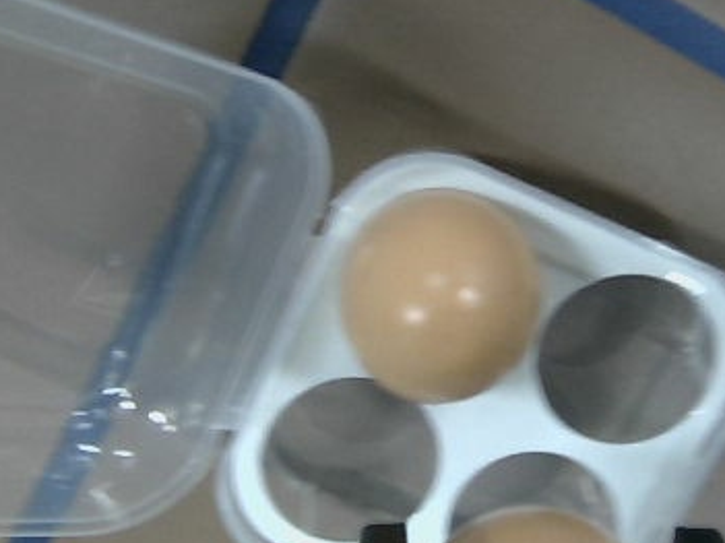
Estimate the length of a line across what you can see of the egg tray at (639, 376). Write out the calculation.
True size ≈ 12.7 cm
Edges: (283, 324), (690, 503)
Size in pixels = √((690 - 283)² + (503 - 324)²) = 445 px
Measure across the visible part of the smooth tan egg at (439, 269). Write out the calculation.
True size ≈ 5.1 cm
Edges: (439, 190), (439, 401)
Size in pixels = 401 - 190 = 211 px
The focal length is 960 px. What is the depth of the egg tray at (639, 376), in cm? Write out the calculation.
Distance = focal length · true size / size in pixels = 960 · 12.7 / 445 = 27.4 cm
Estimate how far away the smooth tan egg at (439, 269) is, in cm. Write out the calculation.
Distance = focal length · true size / size in pixels = 960 · 5.1 / 211 = 23.2 cm
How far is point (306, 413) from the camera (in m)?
0.257
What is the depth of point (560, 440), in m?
0.266
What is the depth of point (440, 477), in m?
0.266
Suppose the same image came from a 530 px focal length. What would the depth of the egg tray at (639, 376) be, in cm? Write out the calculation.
Distance = focal length · true size / size in pixels = 530 · 12.7 / 445 = 15.1 cm
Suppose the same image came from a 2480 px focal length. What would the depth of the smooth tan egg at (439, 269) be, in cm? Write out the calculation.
Distance = focal length · true size / size in pixels = 2480 · 5.1 / 211 = 59.9 cm
